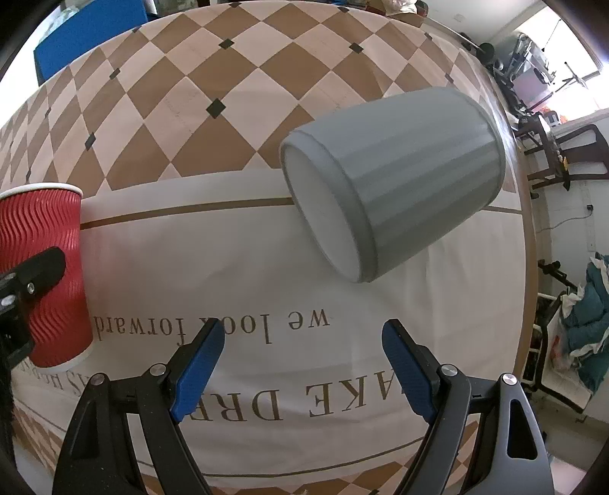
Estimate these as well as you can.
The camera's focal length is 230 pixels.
Prompt: Check the photo: how much farther is the spot at pixel <433, 289> than the spot at pixel <134, 344>? Use mm.
Response: 33 mm.

Prompt: Is the grey ribbed mug seen at <396, 171> in excess of 100 mm from the lens?
Response: No.

Prompt: For this photo, is the spot at pixel <230, 138> or the spot at pixel <420, 404> closer to the camera?
Response: The spot at pixel <420, 404>.

Prompt: Find the depth of the spot at pixel <172, 102>. Use mm.
Response: 132 mm.

Prompt: The spot at pixel <329, 329> — depth? Use mm.
Response: 150 mm.

Prompt: Quick one: depth of the spot at pixel <374, 308>? Use mm.
Response: 155 mm.

